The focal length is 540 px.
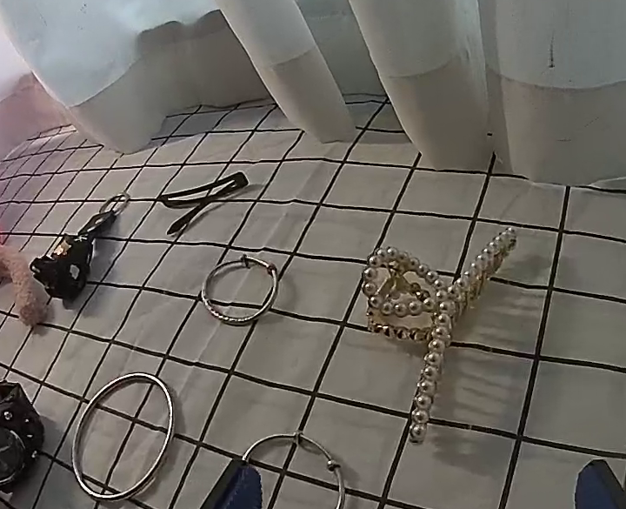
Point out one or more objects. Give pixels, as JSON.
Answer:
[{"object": "smaller ring bangle", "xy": [298, 486]}]

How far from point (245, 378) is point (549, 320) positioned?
149 millimetres

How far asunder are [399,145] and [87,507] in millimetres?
284

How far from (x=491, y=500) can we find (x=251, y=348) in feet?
0.461

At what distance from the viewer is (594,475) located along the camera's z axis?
3.60 inches

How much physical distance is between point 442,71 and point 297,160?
12.6 cm

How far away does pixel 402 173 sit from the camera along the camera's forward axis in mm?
325

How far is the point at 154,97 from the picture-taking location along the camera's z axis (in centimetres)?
47.2

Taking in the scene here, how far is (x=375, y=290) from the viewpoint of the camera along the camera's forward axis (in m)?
0.246

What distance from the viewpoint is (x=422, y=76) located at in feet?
0.889

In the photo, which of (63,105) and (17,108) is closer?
(63,105)

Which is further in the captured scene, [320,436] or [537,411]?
[320,436]

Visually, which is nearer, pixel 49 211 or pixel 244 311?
pixel 244 311

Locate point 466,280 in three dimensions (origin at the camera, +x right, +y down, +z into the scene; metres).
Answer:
(0.069, 0.011, 0.237)

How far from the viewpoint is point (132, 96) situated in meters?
0.449

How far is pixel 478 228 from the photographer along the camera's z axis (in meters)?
0.276

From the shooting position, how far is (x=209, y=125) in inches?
17.63

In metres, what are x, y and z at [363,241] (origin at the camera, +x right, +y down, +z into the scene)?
(0.028, -0.007, 0.296)
